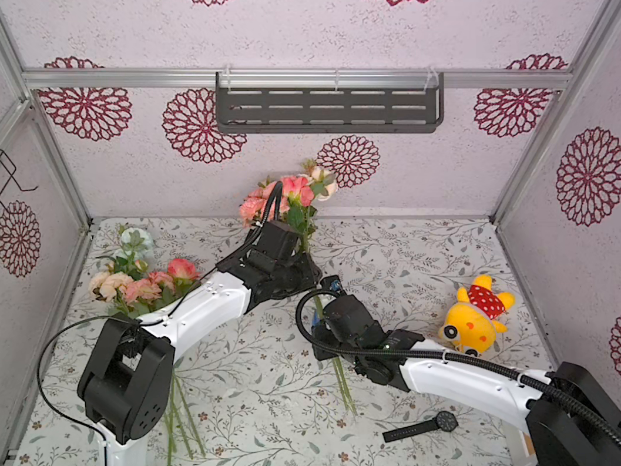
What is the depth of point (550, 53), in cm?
92.9
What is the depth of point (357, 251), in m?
1.17
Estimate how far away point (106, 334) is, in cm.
51.5
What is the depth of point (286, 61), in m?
0.94
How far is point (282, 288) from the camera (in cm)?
77.9
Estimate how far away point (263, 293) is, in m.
0.69
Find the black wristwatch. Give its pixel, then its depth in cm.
(446, 421), 87.3 cm
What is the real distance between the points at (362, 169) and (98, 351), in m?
0.87
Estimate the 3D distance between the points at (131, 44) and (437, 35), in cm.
62.9
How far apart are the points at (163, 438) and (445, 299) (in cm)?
71.3
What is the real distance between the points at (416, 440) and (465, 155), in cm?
71.6
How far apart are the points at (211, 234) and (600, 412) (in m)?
0.94
